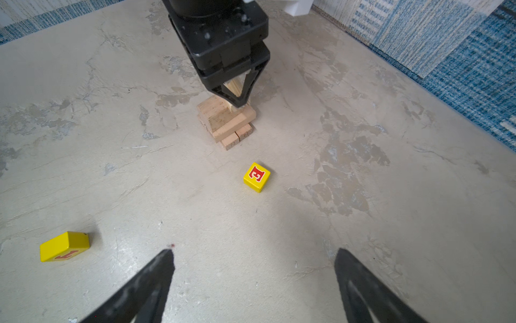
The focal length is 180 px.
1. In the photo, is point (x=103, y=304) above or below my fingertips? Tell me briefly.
In the photo, point (x=103, y=304) is below the fingertips.
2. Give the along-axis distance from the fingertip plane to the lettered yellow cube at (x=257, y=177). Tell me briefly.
Something like 15.1 centimeters.
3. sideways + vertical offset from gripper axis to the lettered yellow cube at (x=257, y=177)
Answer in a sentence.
The gripper should go 0.5 centimeters right and 4.7 centimeters down.
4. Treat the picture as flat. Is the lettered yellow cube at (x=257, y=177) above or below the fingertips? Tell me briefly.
The lettered yellow cube at (x=257, y=177) appears above the fingertips in the picture.
